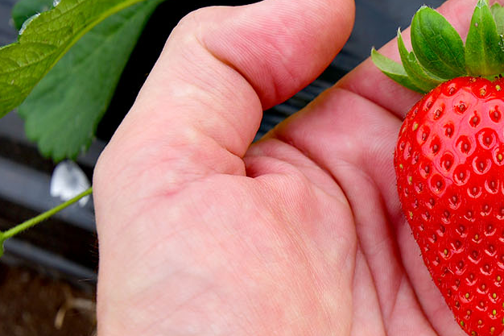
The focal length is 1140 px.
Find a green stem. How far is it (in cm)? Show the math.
Position in the image: (44, 214)
Edges: (1, 237), (92, 190)
Apparent size = √((92 - 1)² + (237 - 190)²) = 102 px
True size ≈ 2.2 cm
Depth = focal length × true size / apparent size = 1140 × 2.2 / 102 = 24.6 cm
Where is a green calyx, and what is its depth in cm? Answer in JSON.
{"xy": [489, 51], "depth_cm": 24.5}
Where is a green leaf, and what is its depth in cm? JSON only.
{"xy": [53, 39], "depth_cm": 25.2}
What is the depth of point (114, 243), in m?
0.248
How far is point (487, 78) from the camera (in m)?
0.251
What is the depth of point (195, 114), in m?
0.249
